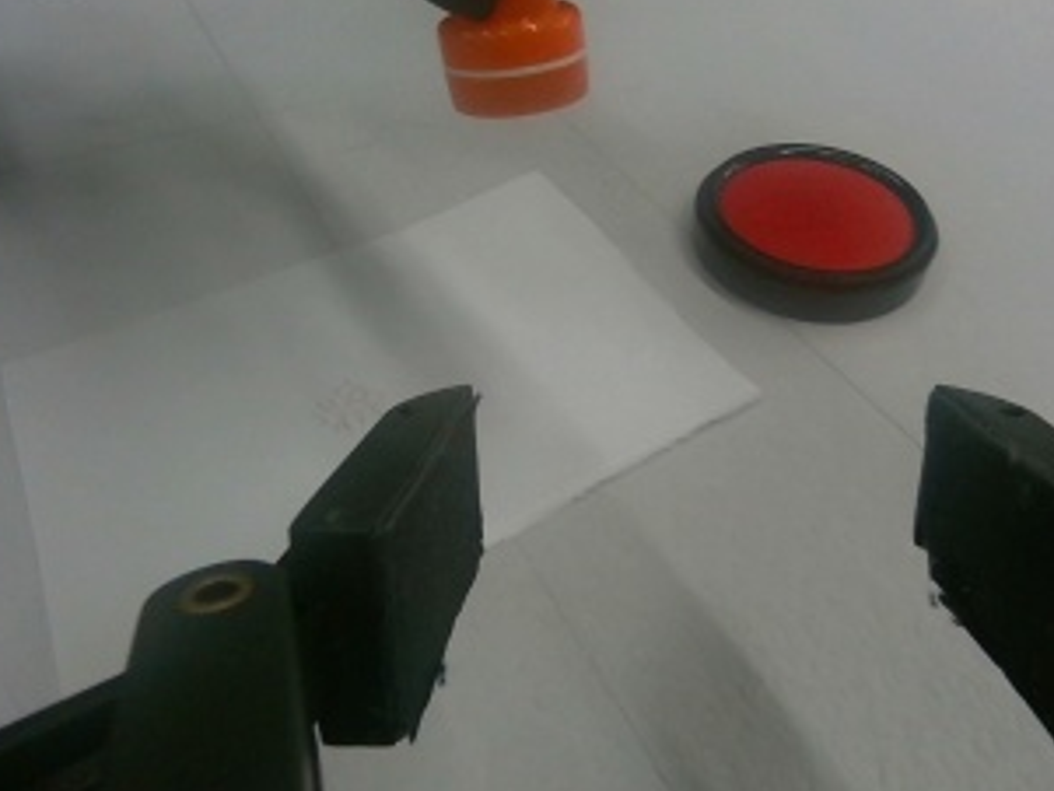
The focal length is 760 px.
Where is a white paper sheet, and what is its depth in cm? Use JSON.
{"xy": [187, 421], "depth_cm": 17.3}
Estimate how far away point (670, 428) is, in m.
0.177
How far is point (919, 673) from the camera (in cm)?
14.2
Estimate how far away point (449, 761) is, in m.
0.128
